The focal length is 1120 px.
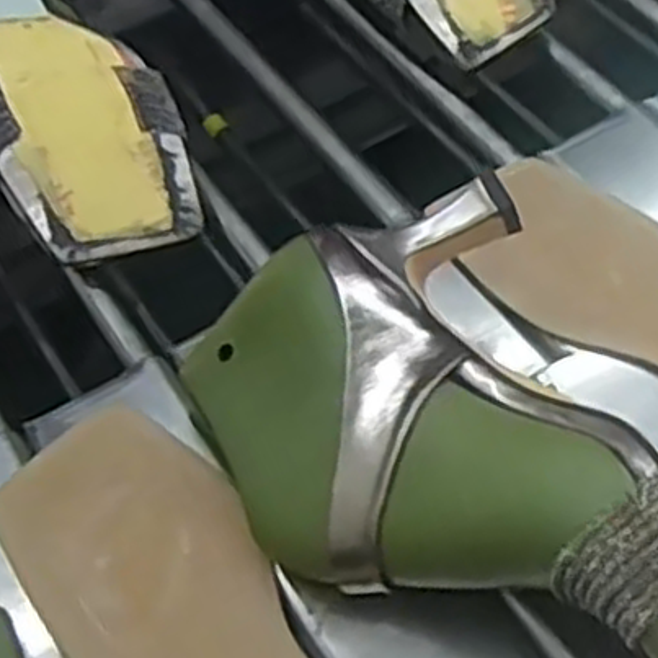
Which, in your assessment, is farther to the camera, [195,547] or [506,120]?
[506,120]

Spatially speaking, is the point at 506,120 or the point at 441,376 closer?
the point at 441,376

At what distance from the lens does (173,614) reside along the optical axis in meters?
0.382

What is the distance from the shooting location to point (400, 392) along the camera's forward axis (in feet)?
1.186

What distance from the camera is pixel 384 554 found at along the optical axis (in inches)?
13.73

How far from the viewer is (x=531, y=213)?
47.4cm

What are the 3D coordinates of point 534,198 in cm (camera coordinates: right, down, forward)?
(8.8, -5.6, 47.8)

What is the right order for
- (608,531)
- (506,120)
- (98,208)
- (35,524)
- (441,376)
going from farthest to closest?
1. (506,120)
2. (98,208)
3. (35,524)
4. (441,376)
5. (608,531)

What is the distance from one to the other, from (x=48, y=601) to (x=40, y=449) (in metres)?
0.070

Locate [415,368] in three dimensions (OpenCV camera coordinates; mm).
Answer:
(28, 13, 367)

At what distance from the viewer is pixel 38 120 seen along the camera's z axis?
0.482 metres

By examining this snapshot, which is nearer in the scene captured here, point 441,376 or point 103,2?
point 441,376

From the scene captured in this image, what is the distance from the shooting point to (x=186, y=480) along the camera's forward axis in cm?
41.7

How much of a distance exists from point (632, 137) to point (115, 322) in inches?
9.90

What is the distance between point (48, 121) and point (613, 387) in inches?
10.20

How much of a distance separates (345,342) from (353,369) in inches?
0.44

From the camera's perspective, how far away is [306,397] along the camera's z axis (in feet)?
1.253

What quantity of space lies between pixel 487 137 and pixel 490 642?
0.819 ft

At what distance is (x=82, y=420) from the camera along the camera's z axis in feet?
1.447

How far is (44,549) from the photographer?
40.1 cm

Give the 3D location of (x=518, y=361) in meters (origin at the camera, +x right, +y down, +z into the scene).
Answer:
(0.075, 0.013, 0.443)

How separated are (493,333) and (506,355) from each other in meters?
0.011

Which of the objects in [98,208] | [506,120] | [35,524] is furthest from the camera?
[506,120]
